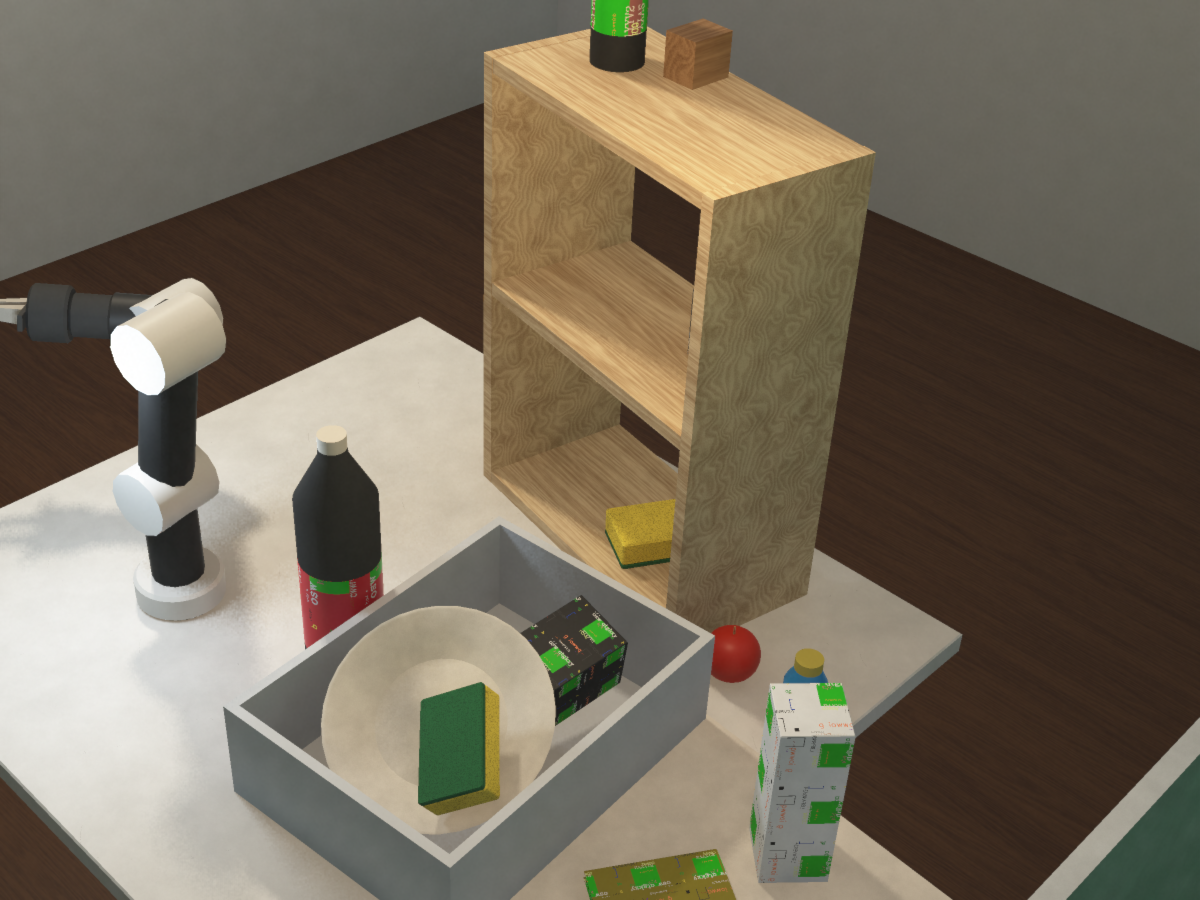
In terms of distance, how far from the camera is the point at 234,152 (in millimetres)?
4135

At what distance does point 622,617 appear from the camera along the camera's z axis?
68.41 inches

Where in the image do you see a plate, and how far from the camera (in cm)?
(417, 672), 161.1 cm

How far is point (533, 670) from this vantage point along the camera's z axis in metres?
1.588

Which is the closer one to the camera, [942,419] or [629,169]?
[629,169]

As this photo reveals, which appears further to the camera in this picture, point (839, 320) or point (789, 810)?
point (839, 320)

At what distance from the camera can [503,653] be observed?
1604mm

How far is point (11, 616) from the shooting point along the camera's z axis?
5.988 feet

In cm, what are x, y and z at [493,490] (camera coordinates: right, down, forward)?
(-13.6, 5.2, 205.4)

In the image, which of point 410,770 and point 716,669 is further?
point 716,669

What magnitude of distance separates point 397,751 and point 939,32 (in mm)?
2861

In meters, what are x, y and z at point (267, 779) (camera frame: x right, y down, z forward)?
(-0.324, 0.321, 1.567)

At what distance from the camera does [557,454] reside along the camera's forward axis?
2094mm

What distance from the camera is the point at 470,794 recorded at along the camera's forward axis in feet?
4.890

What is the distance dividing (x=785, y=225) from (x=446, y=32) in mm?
3150

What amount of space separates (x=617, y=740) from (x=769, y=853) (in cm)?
18.1

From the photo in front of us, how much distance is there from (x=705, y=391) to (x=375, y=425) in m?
0.680

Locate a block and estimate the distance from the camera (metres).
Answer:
(697, 53), 1.665 metres

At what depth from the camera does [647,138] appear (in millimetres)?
1585
